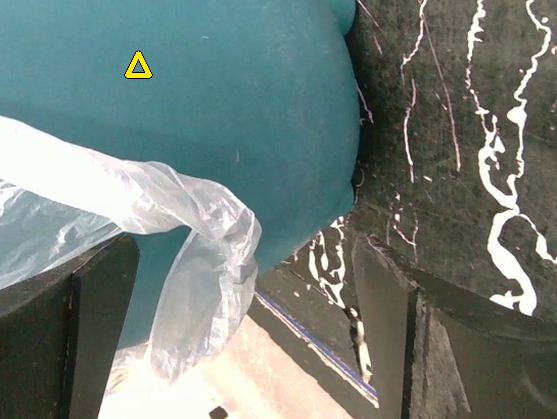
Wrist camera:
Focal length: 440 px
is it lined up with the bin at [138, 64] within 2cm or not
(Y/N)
N

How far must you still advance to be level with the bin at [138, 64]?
~4.9cm

